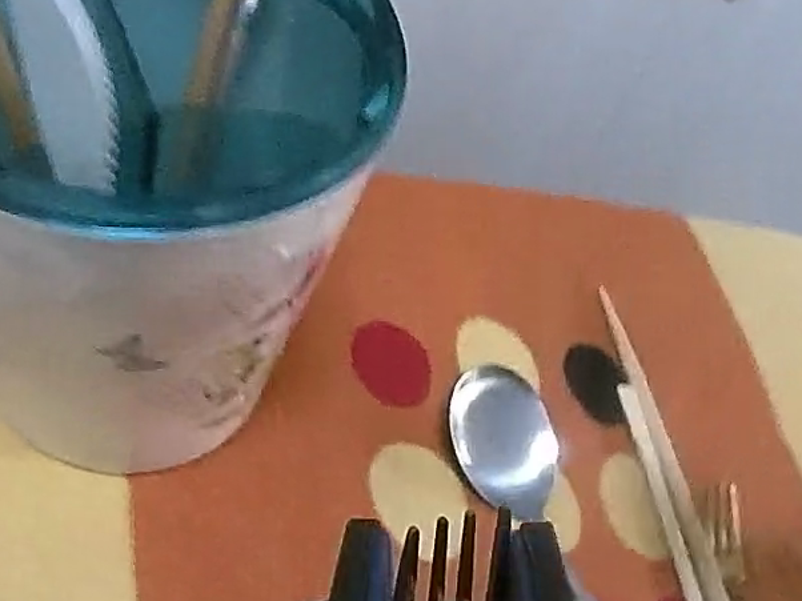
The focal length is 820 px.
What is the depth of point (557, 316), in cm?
32.5
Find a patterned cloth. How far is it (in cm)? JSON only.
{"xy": [279, 509], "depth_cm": 23.6}
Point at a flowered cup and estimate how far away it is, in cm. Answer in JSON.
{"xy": [137, 297], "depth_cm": 15.2}
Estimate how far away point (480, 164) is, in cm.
70.7
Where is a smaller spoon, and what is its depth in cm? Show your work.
Pixel: (504, 437)
Edge pixels: (451, 463), (553, 429)
Size in the image = sqrt((553 - 451)^2 + (463 - 429)^2) = 108 px
Actual size ≈ 3.5 cm
Distance = focal length * actual size / size in the image = 820 * 3.5 / 108 = 26.6 cm
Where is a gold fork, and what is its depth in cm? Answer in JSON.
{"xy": [730, 551], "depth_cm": 27.7}
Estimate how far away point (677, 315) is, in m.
0.351
